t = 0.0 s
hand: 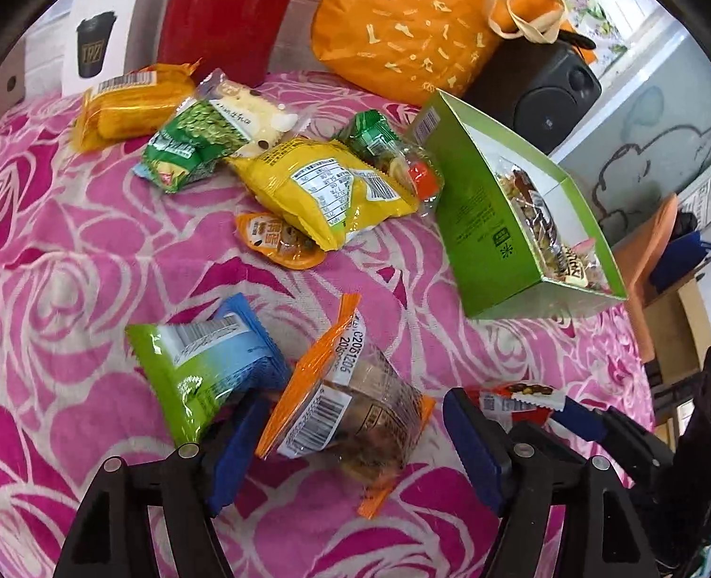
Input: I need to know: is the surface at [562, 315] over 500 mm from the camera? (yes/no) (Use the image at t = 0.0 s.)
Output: No
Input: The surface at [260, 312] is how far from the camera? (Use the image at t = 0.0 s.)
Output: About 132 mm
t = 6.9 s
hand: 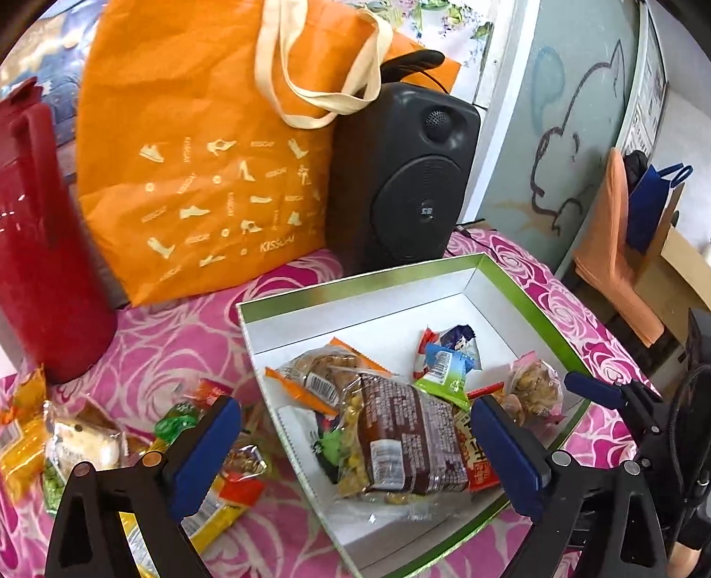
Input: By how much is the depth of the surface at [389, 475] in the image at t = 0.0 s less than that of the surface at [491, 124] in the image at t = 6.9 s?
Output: 303 mm
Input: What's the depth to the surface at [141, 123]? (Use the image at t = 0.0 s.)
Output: About 138 mm
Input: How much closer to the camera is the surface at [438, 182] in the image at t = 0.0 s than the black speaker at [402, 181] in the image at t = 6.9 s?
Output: 47 mm
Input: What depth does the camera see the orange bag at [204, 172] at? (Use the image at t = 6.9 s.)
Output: About 220 mm
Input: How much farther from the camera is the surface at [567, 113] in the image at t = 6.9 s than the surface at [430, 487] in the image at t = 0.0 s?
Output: 354 mm
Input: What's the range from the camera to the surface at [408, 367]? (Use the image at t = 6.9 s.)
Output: About 270 mm
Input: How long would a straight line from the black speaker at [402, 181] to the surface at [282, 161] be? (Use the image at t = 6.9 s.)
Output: About 122 mm
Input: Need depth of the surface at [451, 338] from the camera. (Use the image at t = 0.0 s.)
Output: About 177 mm
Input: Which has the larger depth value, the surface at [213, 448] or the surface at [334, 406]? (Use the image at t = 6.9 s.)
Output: The surface at [334, 406]
